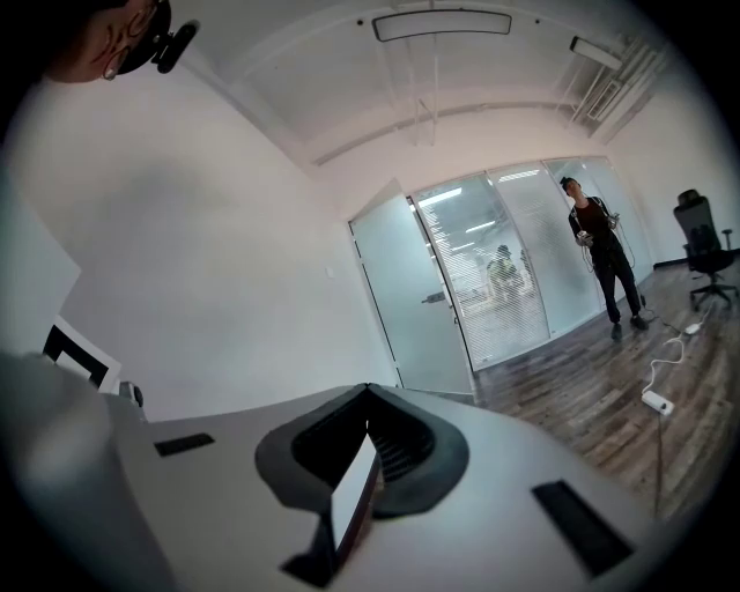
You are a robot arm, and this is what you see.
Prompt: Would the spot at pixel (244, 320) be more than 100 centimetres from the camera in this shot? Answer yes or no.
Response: no

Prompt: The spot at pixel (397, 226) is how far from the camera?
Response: Roughly 174.2 centimetres from the viewpoint.

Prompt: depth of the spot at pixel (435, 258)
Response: About 197.8 centimetres from the camera.

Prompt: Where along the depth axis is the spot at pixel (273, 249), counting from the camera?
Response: That's 80.1 centimetres.

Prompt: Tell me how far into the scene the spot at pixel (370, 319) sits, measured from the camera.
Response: Estimated at 199.4 centimetres.

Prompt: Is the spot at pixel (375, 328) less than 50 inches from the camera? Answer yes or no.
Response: no

